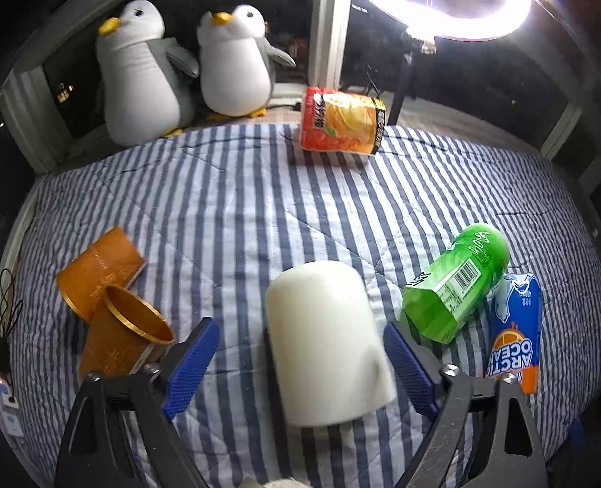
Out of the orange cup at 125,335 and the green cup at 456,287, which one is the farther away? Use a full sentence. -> When the orange cup at 125,335 and the green cup at 456,287 are compared by camera distance, the farther is the green cup.
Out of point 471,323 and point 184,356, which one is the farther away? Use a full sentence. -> When point 471,323 and point 184,356 are compared by camera distance, the farther is point 471,323.
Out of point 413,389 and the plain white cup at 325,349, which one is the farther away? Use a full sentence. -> When point 413,389 and the plain white cup at 325,349 are compared by camera distance, the farther is the plain white cup at 325,349.
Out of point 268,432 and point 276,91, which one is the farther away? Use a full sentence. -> When point 268,432 and point 276,91 are compared by camera distance, the farther is point 276,91.
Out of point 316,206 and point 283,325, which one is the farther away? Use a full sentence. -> When point 316,206 and point 283,325 are compared by camera distance, the farther is point 316,206.
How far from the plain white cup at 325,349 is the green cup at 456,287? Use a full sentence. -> The distance from the green cup at 456,287 to the plain white cup at 325,349 is 4.5 in.
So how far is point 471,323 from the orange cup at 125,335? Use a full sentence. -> A string stretched from point 471,323 to the orange cup at 125,335 would measure 12.1 in.
